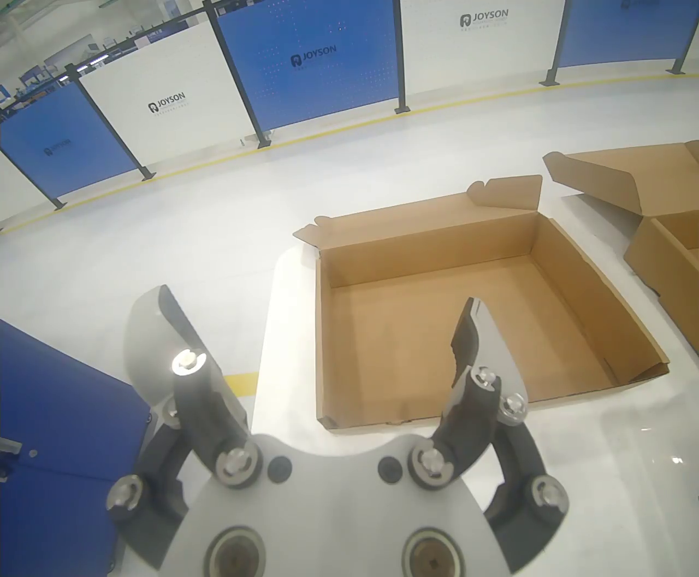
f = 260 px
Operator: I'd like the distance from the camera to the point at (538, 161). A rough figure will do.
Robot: Approximately 1.7 m
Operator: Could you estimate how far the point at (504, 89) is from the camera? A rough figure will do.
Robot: Approximately 2.6 m
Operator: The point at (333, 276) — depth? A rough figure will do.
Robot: Approximately 0.4 m
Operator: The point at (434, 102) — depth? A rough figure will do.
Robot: Approximately 2.7 m
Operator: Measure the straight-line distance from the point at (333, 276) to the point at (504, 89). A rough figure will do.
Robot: Approximately 3.4 m
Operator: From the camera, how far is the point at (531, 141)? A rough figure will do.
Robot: Approximately 1.9 m
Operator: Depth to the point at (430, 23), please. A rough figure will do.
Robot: Approximately 2.1 m
